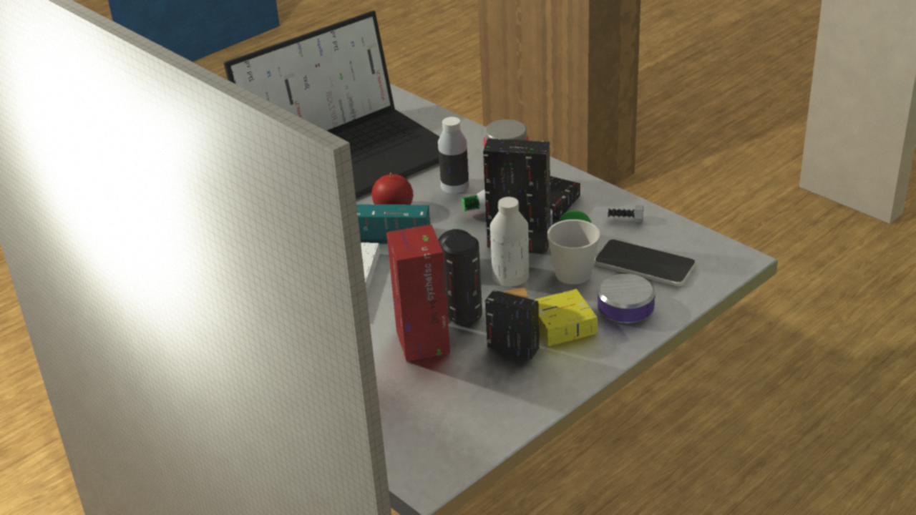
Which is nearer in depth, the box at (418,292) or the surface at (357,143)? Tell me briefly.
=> the box at (418,292)
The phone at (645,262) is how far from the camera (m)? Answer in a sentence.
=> The phone at (645,262) sits about 1.98 metres away.
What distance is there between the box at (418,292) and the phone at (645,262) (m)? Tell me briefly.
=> Approximately 0.41 metres.
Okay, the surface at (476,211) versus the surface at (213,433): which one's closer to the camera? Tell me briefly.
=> The surface at (213,433), it seems.
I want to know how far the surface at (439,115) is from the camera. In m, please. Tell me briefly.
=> About 2.42 metres.
